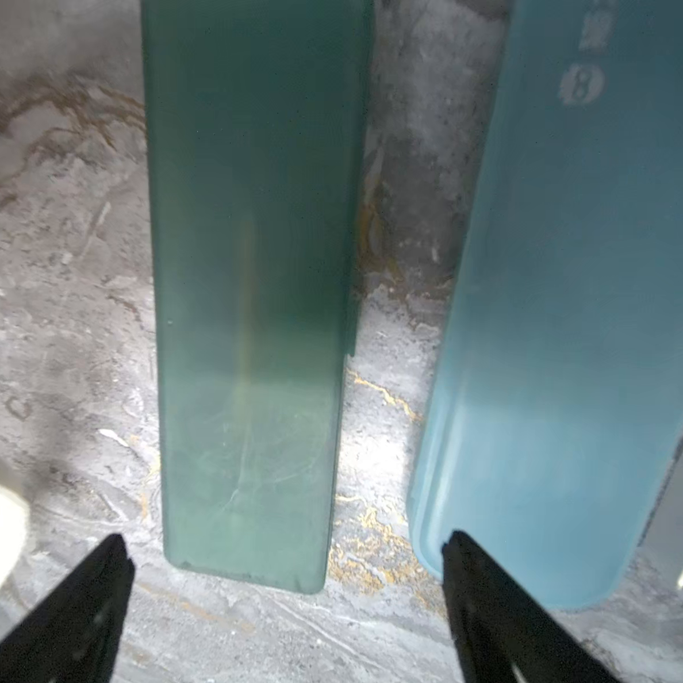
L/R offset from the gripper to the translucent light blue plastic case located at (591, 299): right: 0.093 meters
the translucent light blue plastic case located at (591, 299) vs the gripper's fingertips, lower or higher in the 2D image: higher
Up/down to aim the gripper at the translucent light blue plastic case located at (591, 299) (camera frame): up
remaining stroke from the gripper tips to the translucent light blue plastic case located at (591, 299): 0.052 meters
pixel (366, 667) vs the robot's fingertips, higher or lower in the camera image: lower
